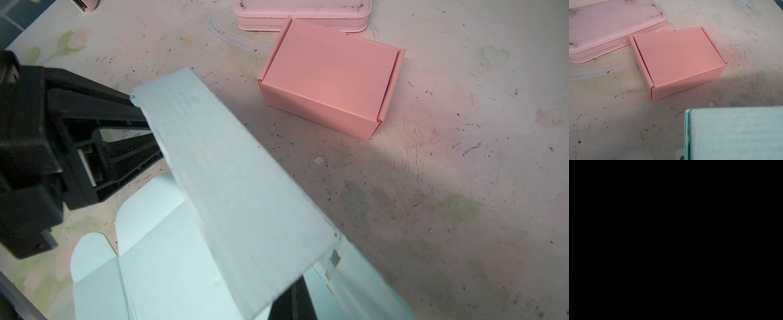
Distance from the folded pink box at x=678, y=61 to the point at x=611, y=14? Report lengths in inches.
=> 6.3 inches
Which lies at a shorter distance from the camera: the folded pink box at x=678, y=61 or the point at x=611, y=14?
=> the folded pink box at x=678, y=61
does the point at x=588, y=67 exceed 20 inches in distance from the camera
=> no
